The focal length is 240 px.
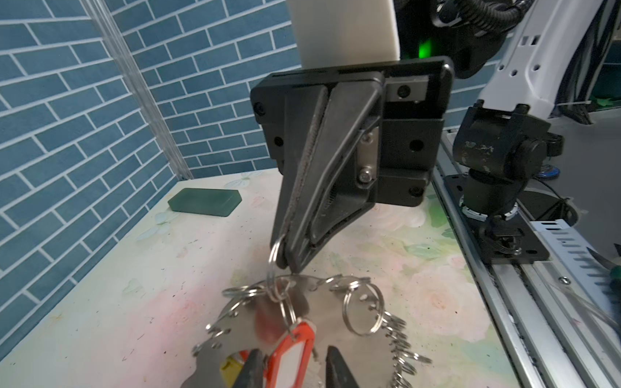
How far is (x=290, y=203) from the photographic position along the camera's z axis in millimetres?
90

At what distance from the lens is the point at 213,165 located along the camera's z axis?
0.787 meters

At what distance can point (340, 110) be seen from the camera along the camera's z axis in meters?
0.102

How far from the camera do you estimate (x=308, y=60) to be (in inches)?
5.16

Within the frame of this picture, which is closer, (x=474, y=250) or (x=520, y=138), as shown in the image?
(x=520, y=138)

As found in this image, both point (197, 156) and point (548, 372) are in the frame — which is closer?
point (548, 372)

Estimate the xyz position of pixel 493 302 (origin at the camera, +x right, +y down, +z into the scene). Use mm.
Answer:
(210, 118, 293)

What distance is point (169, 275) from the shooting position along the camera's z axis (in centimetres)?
42.2

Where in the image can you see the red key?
(290,363)

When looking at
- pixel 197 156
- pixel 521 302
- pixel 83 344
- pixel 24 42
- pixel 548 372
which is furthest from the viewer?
pixel 197 156

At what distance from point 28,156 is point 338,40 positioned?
2.046ft

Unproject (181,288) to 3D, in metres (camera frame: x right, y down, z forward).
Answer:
(-0.223, 0.151, 0.393)

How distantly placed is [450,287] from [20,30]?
2.738 feet

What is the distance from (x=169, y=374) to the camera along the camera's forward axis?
0.919ft

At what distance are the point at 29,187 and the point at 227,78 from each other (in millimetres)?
464

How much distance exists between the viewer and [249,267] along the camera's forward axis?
402 millimetres

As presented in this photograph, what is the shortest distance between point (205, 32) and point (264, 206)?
41.6 cm

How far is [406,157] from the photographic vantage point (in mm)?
128
